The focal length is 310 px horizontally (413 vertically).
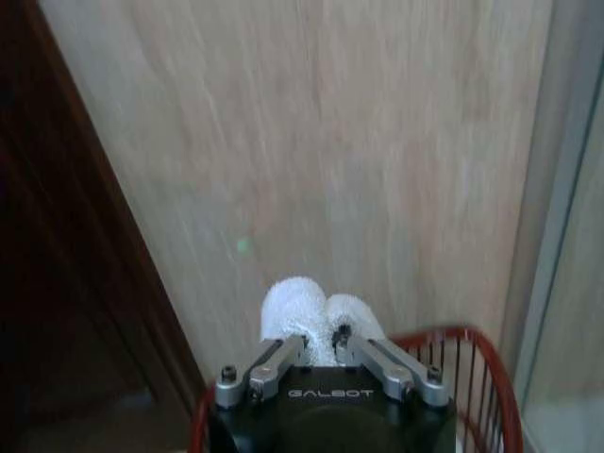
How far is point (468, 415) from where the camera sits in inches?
17.85
